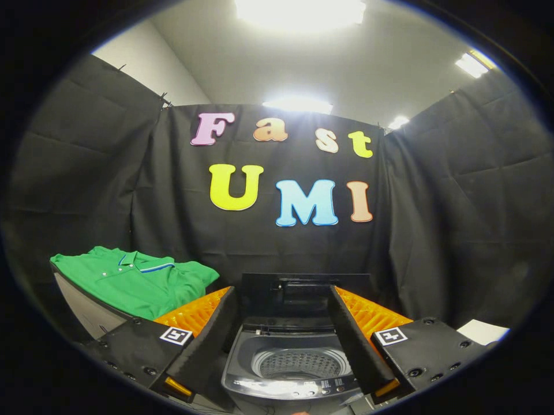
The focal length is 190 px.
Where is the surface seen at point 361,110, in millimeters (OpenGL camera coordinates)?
(1286, 1755, -2367)

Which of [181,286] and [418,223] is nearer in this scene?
[181,286]

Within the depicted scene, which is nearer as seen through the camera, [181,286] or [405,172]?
[181,286]

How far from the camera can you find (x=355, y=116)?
8.362ft

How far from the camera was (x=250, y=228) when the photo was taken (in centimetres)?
102.7

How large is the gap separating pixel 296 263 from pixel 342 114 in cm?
275.7

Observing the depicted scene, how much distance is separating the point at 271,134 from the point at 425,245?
1.240m

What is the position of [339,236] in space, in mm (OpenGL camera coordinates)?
(362, -192, -1041)

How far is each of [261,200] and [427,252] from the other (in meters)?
1.010

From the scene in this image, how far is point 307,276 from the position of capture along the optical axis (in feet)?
1.496

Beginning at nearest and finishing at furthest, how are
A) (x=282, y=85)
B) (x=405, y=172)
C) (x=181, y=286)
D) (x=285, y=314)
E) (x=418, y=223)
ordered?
(x=181, y=286) → (x=285, y=314) → (x=418, y=223) → (x=405, y=172) → (x=282, y=85)

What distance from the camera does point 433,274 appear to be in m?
0.674

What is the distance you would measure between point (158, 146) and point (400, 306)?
5.932 ft

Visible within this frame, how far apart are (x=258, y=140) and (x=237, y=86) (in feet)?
5.683

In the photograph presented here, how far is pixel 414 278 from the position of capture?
0.753 meters

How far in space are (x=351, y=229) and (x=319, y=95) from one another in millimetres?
2295

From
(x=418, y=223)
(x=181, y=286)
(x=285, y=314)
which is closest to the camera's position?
(x=181, y=286)

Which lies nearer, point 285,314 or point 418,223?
point 285,314

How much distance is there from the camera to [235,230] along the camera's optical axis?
40.10 inches

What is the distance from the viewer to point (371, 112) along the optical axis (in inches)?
92.55

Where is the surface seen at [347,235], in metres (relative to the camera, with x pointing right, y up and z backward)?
(0.415, -0.187, -1.046)

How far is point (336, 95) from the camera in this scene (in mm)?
2135

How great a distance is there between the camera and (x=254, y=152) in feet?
3.759
